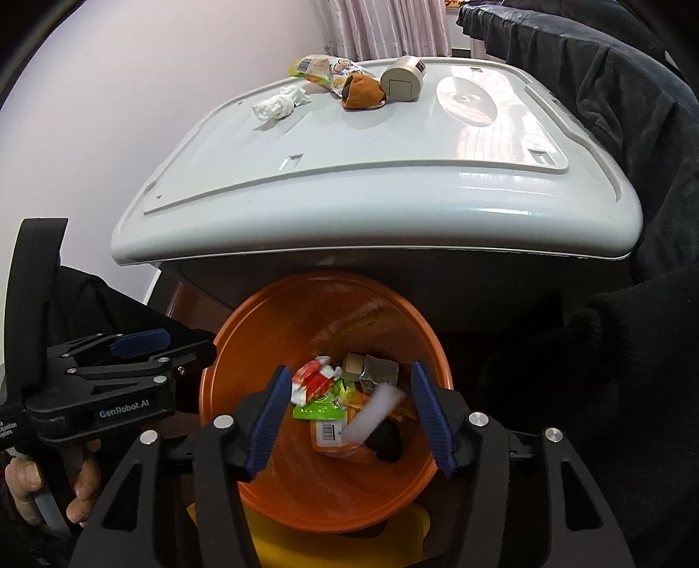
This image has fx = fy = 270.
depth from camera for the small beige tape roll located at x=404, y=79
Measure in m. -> Somewhere near 0.225 m.
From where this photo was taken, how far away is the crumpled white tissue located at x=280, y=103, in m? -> The camera is 0.281 m from the crumpled white tissue located at x=280, y=103.
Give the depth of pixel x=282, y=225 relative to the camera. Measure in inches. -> I'd estimate 7.2 in.
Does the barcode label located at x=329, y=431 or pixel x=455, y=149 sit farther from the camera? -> The barcode label located at x=329, y=431 is further away.
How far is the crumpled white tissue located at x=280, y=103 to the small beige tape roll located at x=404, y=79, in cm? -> About 16.8 cm, straight-line.
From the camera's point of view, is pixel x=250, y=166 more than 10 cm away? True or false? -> true
